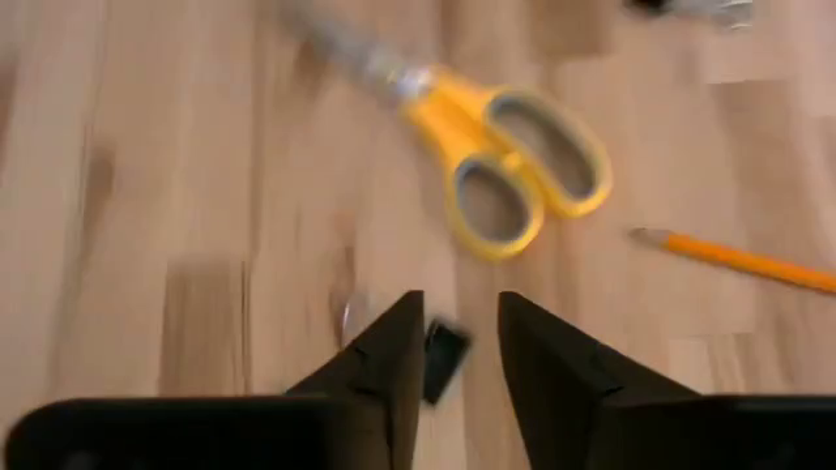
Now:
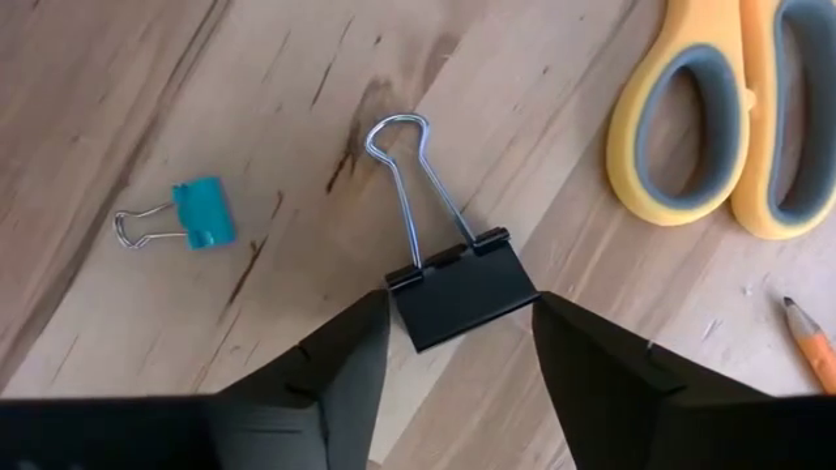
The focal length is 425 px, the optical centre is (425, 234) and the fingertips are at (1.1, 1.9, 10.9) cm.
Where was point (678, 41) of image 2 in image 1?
[450, 167]
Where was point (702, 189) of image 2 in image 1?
[525, 218]
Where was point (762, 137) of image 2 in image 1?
[536, 171]
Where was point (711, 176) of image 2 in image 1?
[523, 209]
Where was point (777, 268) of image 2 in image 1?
[615, 219]
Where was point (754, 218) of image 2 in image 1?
[569, 209]
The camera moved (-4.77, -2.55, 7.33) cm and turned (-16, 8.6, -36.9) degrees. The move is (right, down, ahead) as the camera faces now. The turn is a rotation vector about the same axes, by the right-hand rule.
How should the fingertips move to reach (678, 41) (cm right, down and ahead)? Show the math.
Match in image 1: (450, 167)
Lens distortion: small
With the camera's turn undone = (450, 167) rotated by (16, -8.6, 36.9) degrees = (467, 57)
Parallax in x = 467 − 678 = -211 px
Pixels from centre = 467 − 425 = 42 px
Depth = (focal length × move right − pixels from centre × move ahead) ÷ parallax = (425 × (-4.77) − 42 × 7.33) ÷ (-211) = (-2027.25 − 307.86) ÷ (-211) = -2335.11 ÷ (-211) = 11.1 cm
Right of the camera = (x − centre x) × depth ÷ focal length = (678 − 425) × 11.1 ÷ 425 = 6.6 cm
Down from the camera = (y − centre y) × depth ÷ focal length = (41 − 234) × 11.1 ÷ 425 = -5.0 cm
From the fingertips = (right, down, depth) − fingertips = (6.6, -5.0, 11.1) − (1.1, 1.9, 10.9) = (5.5, -6.9, 0.2) cm
Would the fingertips close on that exact spot? no
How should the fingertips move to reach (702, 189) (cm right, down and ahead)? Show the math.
Match in image 1: (525, 218)
Lens distortion: small
With the camera's turn undone = (525, 218) rotated by (16, -8.6, 36.9) degrees = (492, 150)
Parallax in x = 492 − 702 = -210 px
Pixels from centre = 492 − 425 = 67 px
Depth = (focal length × move right − pixels from centre × move ahead) ÷ parallax = (425 × (-4.77) − 67 × 7.33) ÷ (-210) = (-2027.25 − 491.11) ÷ (-210) = -2518.36 ÷ (-210) = 12.0 cm
Right of the camera = (x − centre x) × depth ÷ focal length = (702 − 425) × 12.0 ÷ 425 = 7.8 cm
Down from the camera = (y − centre y) × depth ÷ focal length = (189 − 234) × 12.0 ÷ 425 = -1.3 cm
From the fingertips = (right, down, depth) − fingertips = (7.8, -1.3, 12.0) − (1.1, 1.9, 10.9) = (6.7, -3.2, 1.1) cm
Would the fingertips close on that exact spot? no
